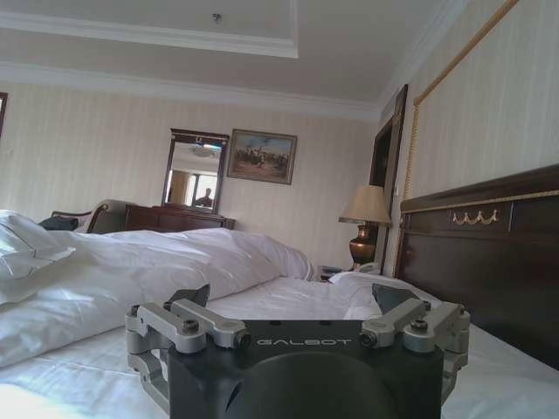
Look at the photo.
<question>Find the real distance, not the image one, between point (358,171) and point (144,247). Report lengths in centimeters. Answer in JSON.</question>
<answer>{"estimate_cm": 325.4}</answer>
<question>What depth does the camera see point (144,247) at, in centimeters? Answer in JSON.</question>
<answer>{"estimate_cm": 125.7}</answer>
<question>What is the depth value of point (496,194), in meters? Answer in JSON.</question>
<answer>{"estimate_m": 1.206}</answer>
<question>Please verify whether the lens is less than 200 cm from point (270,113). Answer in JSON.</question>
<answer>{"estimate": false}</answer>
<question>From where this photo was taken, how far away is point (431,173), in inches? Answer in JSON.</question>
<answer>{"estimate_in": 80.5}</answer>
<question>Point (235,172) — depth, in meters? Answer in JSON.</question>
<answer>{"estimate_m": 4.194}</answer>
